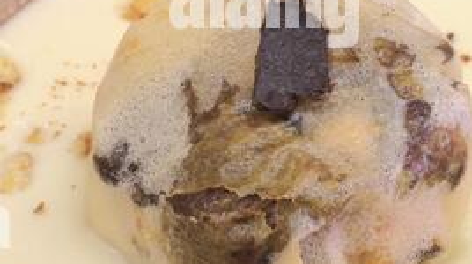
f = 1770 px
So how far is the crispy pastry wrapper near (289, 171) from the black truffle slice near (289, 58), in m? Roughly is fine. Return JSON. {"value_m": 0.02}
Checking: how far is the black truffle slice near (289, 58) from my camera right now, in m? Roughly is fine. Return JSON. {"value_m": 0.34}
